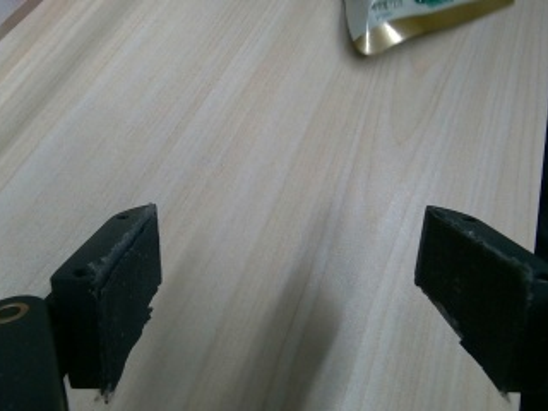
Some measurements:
**Tell me the distance from the viewpoint to the spot at (298,36). (in centimeters) No need to be exact. Answer in JSON.**
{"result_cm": 17}

**What's the as-the-crow-flies distance from the spot at (406,302) to the spot at (156,300) in centimeters? No need to be exact. Answer in JSON.**
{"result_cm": 9}

**What is the distance between the camera and the spot at (160,351) in centimeters? No need to be exact. Answer in JSON.**
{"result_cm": 11}

**What's the distance from my viewpoint to the spot at (273,305) in centimeters? No need to be exact. Answer in JSON.**
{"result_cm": 13}

**Where along the depth axis is the spot at (156,300), counting from the camera in centimeters? No need to be exact. Answer in JSON.**
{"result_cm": 12}

**Find the distance between the spot at (290,257) and the spot at (298,36). (in centimeters) No need to be exact. Answer in JSON.**
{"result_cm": 10}

